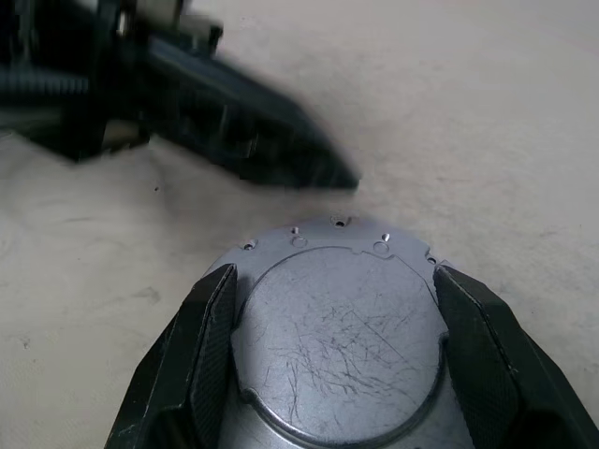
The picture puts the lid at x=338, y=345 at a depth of 9.3cm.
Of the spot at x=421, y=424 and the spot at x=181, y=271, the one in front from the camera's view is the spot at x=421, y=424.
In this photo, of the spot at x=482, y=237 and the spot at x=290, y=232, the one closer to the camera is the spot at x=290, y=232.
